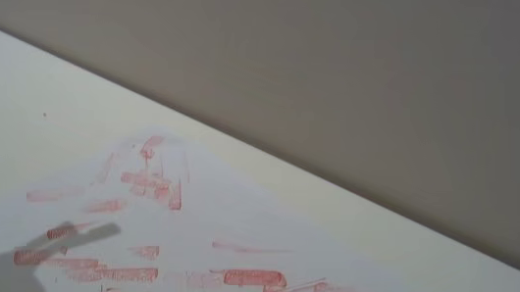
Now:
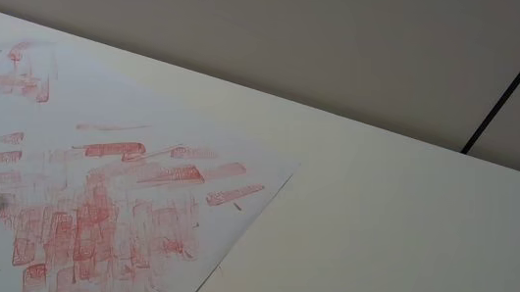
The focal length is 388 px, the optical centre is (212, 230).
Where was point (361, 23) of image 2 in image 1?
out of view
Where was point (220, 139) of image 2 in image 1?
[365, 277]
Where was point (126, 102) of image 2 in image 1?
[261, 218]
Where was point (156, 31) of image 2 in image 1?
[292, 141]
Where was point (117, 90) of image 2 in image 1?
[251, 203]
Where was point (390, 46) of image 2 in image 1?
out of view
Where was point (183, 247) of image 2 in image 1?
out of view
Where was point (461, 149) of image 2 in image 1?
out of view
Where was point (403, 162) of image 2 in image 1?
out of view
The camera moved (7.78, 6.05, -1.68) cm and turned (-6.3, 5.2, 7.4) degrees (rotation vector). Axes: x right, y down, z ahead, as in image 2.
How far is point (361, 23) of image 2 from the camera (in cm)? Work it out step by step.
Match in image 1: out of view, so can't triangulate
Estimated depth ≈ 27.7 cm
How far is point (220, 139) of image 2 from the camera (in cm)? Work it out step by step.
Match in image 1: (365, 277)
Lens distortion: small
Without the rotation = (365, 277) rotated by (6.3, -5.2, -7.4) degrees = (327, 216)
Parallax in x = 327 − 220 = 107 px
Pixels from centre = 327 − 212 = 115 px
Depth = (focal length × move right − pixels from centre × move ahead) / parallax = (388 × 7.78 − 115 × (-1.68)) / 107 = (3018.64 − (-193.2)) / 107 = 3211.84 / 107 = 30.0 cm
